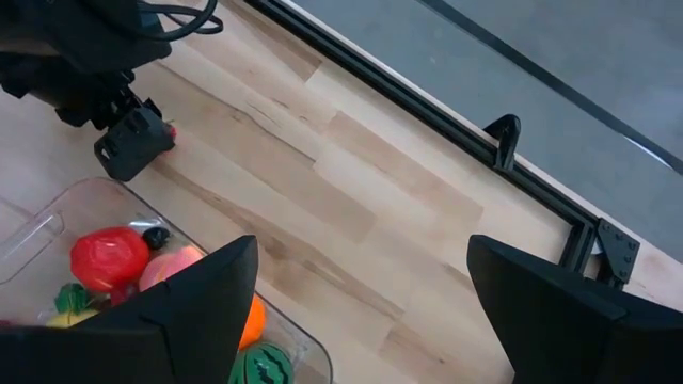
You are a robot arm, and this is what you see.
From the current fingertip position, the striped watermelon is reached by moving eight centimetres left, nineteen centimetres down and thirteen centimetres forward.
